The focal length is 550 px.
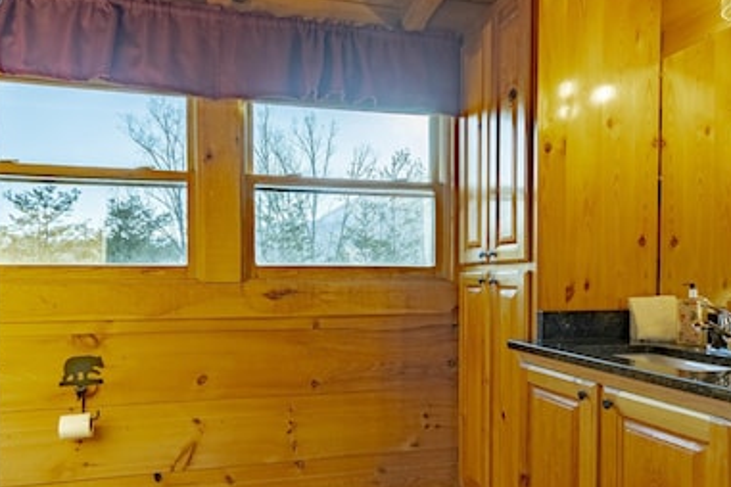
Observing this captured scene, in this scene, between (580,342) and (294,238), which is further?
(294,238)

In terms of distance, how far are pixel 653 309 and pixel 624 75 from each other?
86 centimetres

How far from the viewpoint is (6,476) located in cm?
208

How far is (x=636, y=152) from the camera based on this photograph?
208cm

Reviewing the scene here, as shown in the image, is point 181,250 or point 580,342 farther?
point 181,250

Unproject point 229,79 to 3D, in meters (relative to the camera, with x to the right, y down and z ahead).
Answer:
(-0.57, -0.67, 2.36)

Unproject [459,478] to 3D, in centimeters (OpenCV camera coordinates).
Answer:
(45, 114, 254)

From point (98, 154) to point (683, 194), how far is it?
2307 mm

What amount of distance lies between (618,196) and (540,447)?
0.96m

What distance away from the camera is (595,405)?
1.53m

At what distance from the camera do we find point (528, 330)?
1.99 metres

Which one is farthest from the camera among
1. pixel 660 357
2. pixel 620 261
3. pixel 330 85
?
pixel 330 85

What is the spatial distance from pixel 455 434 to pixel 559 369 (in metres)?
1.05

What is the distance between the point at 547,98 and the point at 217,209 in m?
1.38

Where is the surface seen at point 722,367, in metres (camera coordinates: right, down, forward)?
(0.98, 0.35, 1.49)

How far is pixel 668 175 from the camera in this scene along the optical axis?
82.5 inches

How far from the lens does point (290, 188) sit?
2528 millimetres

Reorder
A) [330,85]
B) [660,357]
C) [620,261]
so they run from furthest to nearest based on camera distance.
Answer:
[330,85]
[620,261]
[660,357]

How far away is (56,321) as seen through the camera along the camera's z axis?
7.15ft

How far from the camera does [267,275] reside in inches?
96.4

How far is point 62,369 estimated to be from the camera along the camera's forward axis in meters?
2.17

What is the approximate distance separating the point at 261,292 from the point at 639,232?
154cm

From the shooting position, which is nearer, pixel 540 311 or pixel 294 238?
pixel 540 311
